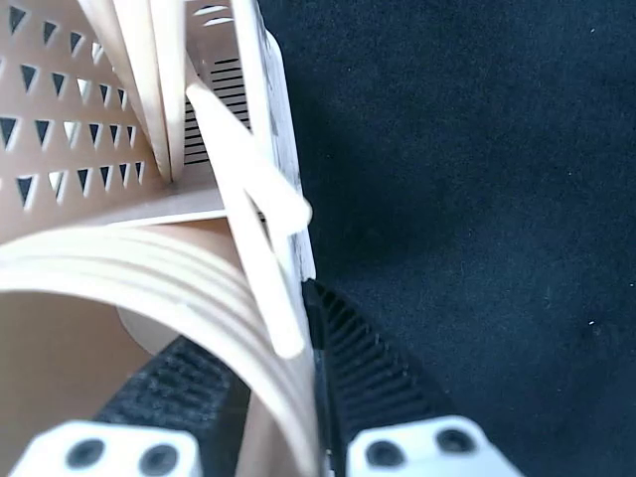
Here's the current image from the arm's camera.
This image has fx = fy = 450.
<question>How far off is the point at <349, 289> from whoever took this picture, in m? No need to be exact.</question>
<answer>~0.24 metres</answer>
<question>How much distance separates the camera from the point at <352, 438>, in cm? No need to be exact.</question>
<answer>~8 centimetres</answer>
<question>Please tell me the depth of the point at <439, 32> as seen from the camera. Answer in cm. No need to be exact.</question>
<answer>~21 centimetres</answer>
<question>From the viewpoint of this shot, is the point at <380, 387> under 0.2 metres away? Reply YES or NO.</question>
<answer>YES</answer>
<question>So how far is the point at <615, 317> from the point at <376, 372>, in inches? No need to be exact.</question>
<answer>~8 inches</answer>
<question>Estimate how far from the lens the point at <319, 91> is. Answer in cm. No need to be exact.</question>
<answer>~22 centimetres</answer>
